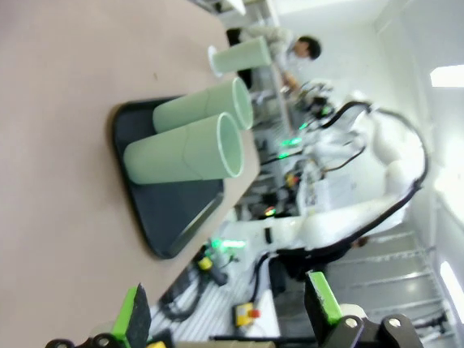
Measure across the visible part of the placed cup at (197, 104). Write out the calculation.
Physical span ≈ 16.4 cm
Endpoints: (158, 106), (251, 103)
Span in the image = √((251 − 158)² + (106 − 103)²) = 93 px
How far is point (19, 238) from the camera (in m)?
0.253
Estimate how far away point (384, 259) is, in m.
3.810
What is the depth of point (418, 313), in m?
2.621
